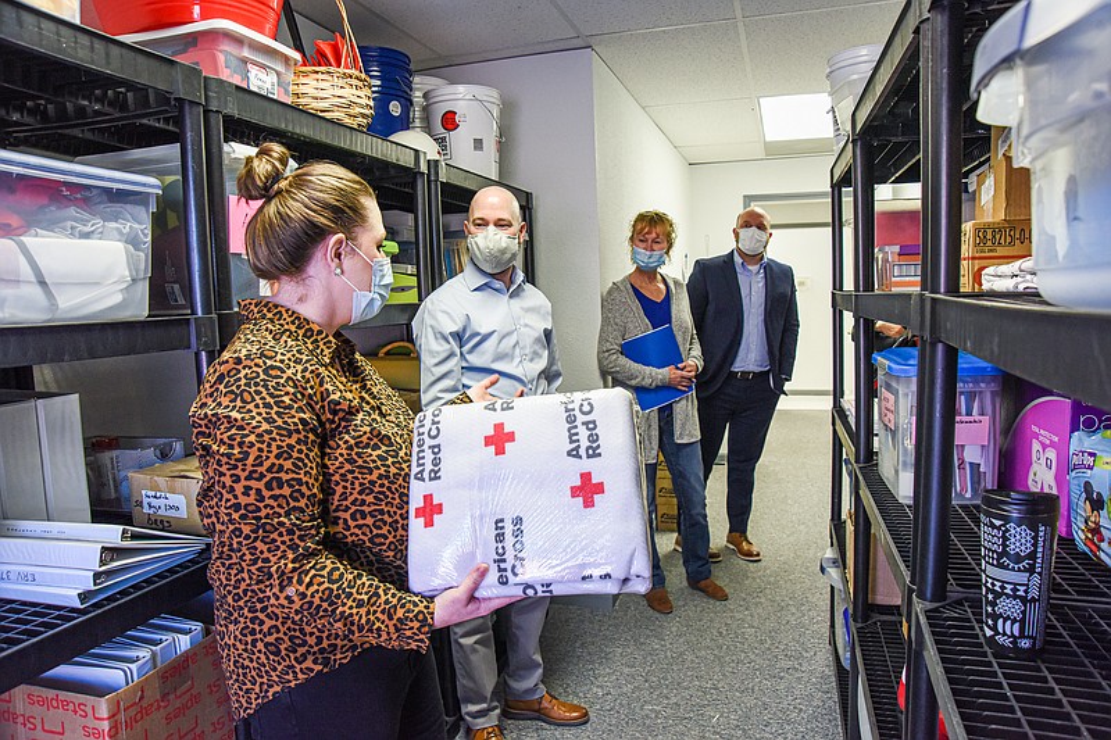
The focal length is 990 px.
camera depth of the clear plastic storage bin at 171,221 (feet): 7.1
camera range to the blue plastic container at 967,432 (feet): 5.9
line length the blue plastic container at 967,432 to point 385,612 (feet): 3.6
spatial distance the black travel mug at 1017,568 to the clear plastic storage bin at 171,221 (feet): 5.9
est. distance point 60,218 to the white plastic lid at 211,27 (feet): 2.3
